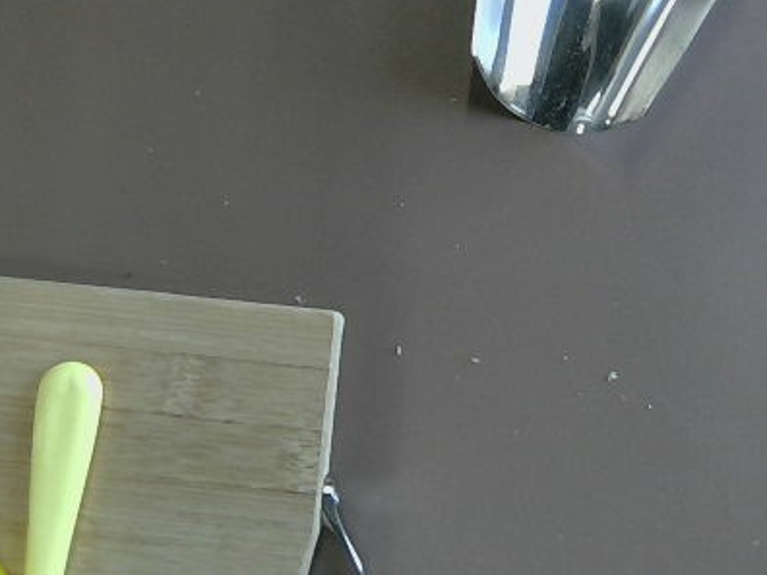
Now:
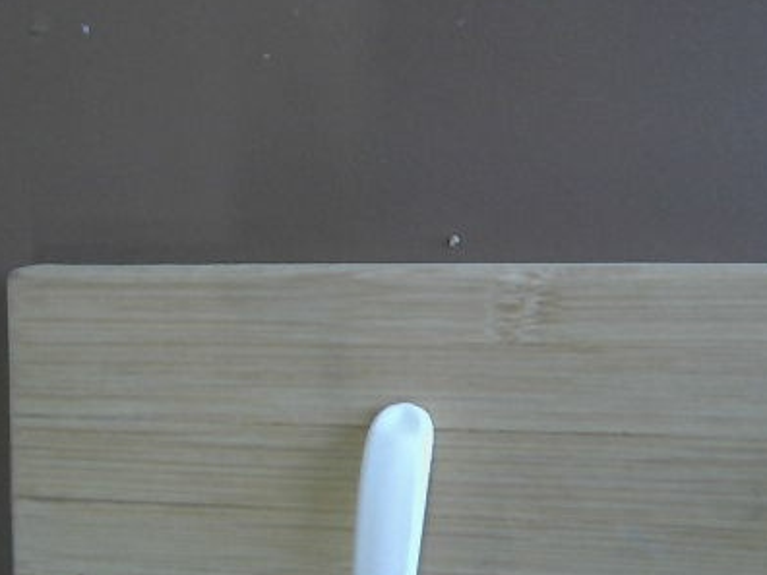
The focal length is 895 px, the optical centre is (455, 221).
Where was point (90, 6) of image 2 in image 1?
out of view
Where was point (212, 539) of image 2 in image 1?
out of view
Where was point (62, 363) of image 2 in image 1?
out of view
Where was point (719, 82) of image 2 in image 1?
[12, 153]
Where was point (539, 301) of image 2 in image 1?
out of view
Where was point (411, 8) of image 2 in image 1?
out of view
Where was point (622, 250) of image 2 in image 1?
out of view
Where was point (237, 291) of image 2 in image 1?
out of view
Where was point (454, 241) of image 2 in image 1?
out of view
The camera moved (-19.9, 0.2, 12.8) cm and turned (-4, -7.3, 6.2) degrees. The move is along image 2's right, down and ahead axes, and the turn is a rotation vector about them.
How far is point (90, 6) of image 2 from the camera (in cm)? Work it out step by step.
Match in image 1: out of view, so can't triangulate
Depth: about 26.1 cm
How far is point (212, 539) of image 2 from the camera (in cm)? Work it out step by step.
Match in image 1: out of view, so can't triangulate
Depth: about 24.0 cm
